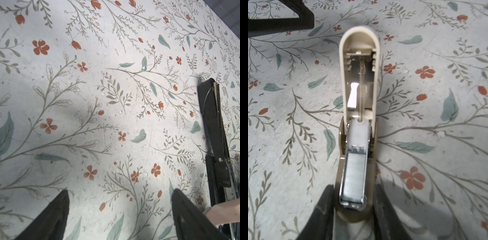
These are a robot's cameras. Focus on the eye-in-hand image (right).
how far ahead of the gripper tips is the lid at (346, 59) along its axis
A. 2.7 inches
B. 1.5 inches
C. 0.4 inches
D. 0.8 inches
D
